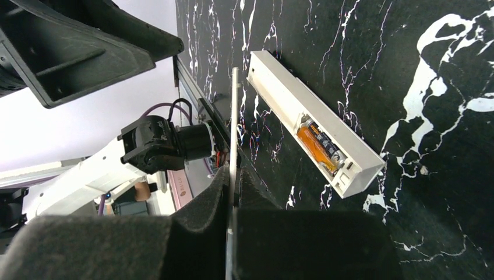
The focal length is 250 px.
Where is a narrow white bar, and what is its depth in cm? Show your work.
Pixel: (279, 93)
Edge pixels: (293, 136), (324, 103)
Size in pixels = √((324 − 293)² + (136 − 103)²) = 45 px
Physical size ≈ 3.3 cm
Distance = focal length × physical size / size in pixels = 250 × 3.3 / 45 = 18.3 cm
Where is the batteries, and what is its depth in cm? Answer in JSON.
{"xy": [318, 149], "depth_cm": 17.4}
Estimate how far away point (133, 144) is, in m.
0.393
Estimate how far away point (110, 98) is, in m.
0.653
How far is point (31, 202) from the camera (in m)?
0.402
